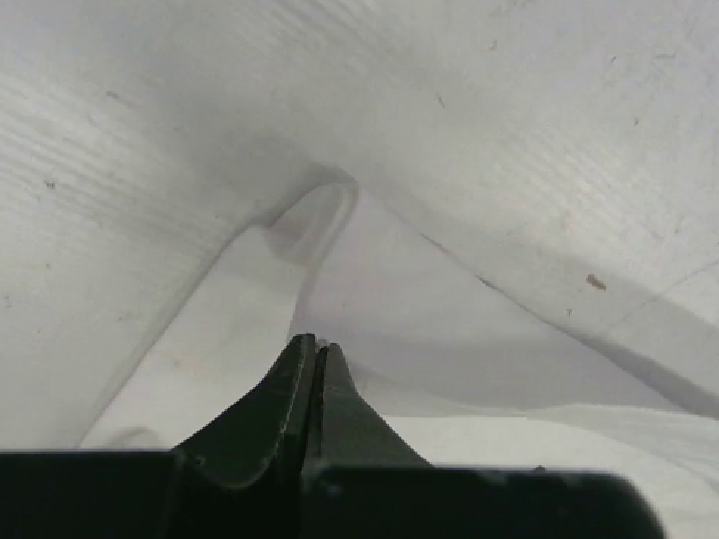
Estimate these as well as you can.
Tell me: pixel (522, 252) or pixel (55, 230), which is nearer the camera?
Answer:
pixel (55, 230)
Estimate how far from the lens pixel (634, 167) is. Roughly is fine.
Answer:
23 centimetres
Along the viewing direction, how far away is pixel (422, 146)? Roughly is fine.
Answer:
21 centimetres
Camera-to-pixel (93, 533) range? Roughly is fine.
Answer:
3 centimetres
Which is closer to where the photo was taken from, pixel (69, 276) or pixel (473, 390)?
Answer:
pixel (69, 276)
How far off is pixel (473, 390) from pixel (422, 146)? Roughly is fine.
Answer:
11 centimetres
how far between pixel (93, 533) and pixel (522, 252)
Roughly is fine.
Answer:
23 centimetres
